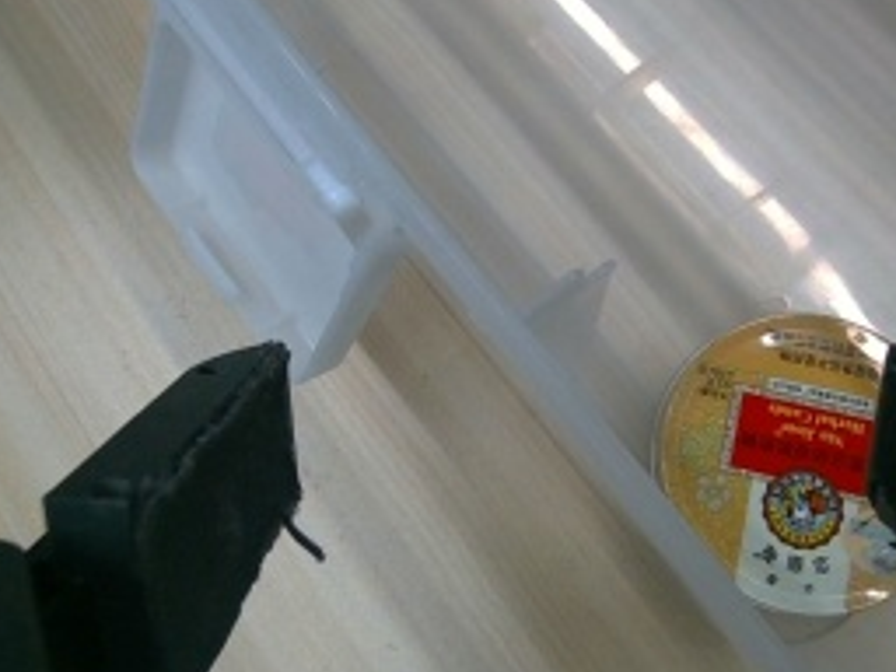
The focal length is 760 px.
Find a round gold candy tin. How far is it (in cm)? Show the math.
Pixel: (771, 400)
Edges: (762, 321), (793, 610)
Size in the image = √((793 - 762)² + (610 - 321)²) = 291 px
True size ≈ 6.5 cm
Depth = focal length · true size / size in the image = 760 · 6.5 / 291 = 17.0 cm
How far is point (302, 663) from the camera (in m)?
0.190
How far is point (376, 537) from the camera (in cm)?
19.6
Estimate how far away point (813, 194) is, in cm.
21.7
